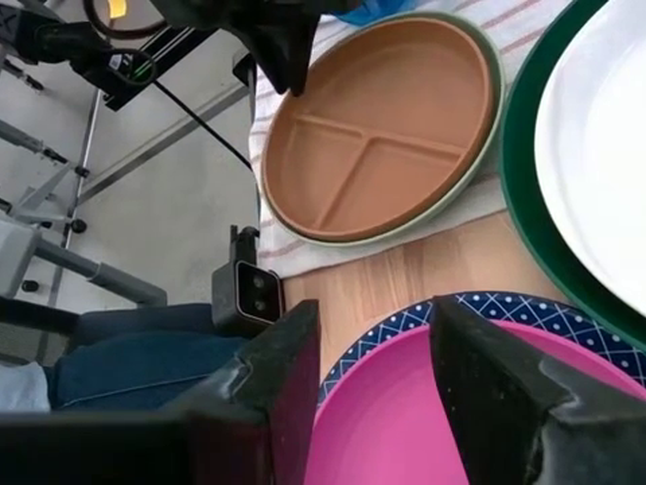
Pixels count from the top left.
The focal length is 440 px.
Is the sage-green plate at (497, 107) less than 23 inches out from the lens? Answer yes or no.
yes
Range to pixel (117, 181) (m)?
~2.050 metres
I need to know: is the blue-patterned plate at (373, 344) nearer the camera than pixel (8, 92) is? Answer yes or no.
yes
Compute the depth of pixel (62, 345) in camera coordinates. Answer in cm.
~90.2 centimetres
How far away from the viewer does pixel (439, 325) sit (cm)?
~9.9 centimetres
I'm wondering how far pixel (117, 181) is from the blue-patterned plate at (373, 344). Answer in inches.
~81.5 inches
